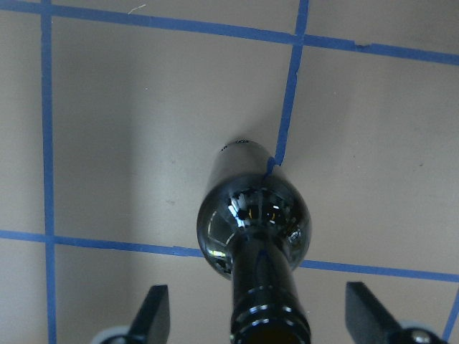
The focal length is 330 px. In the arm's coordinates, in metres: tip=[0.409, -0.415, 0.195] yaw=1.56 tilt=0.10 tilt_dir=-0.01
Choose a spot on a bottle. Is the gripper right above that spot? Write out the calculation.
Bottle: at (254, 216)
Going straight down, the gripper lands at: (242, 185)
Gap right in the picture: about 0.002 m
Gap up in the picture: about 0.028 m (measured in the arm's xy plane; from this camera angle, the point appears below the landing spot)
Picture right, in the arm's axes = (cos(yaw), sin(yaw)) = (cos(1.56), sin(1.56)) = (0.011, 1.000)
Picture up, in the arm's axes = (-sin(yaw), cos(yaw)) = (-1.000, 0.011)
Move = gap right * picture right + gap up * picture up = 0.002 * (0.011, 1.000) + 0.028 * (-1.000, 0.011) = (-0.028, 0.002) m
New position = tip + move = (0.409, -0.415) + (-0.028, 0.002) = (0.381, -0.413) m
Length of the move = sqrt((-0.028)^2 + 0.002^2) = 0.028 m
Lined up (within 0.02 m)? 0.028 >= 0.02, so no
